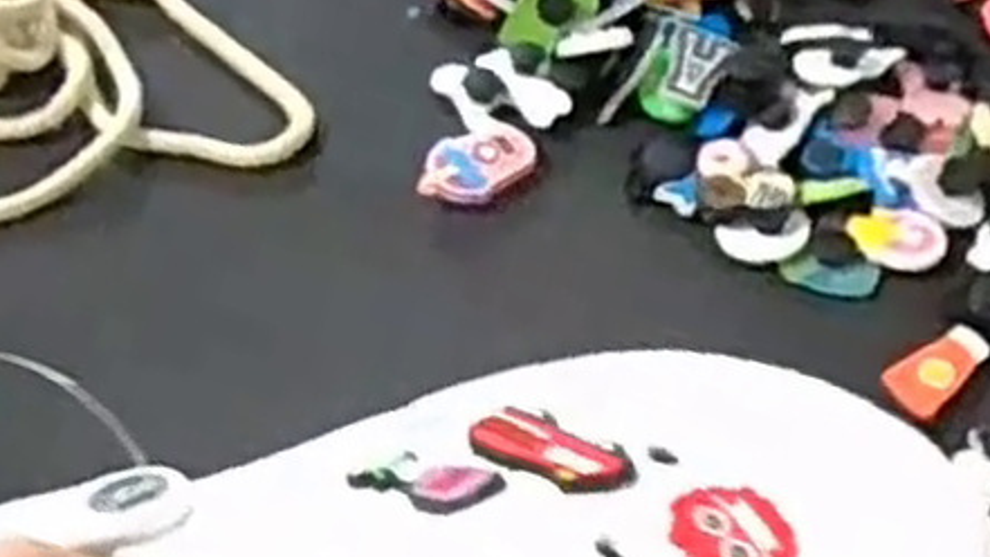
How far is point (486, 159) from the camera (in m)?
0.45
